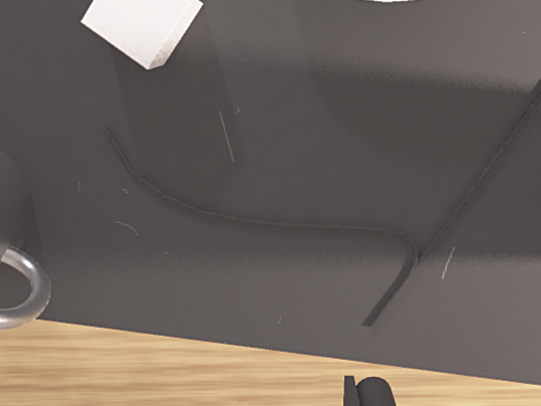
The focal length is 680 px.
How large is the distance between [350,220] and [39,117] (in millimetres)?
186

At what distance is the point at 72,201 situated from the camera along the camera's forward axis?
0.397 meters

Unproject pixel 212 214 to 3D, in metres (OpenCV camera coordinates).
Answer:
(-0.033, 0.007, 0.391)

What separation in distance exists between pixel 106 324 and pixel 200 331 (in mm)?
58

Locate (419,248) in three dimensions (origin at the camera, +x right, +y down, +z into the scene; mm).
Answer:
(85, 26, 392)

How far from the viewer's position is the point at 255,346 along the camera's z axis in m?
0.414

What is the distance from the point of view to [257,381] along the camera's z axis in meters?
0.420

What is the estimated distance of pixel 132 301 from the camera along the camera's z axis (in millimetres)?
411

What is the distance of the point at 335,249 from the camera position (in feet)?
1.296

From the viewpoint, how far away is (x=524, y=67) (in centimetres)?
36.3

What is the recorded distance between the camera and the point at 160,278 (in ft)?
1.333

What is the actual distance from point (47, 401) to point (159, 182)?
0.165 m

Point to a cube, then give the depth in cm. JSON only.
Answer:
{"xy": [141, 11], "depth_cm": 32.9}

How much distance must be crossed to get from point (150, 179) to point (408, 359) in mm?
188

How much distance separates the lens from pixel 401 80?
36.8cm
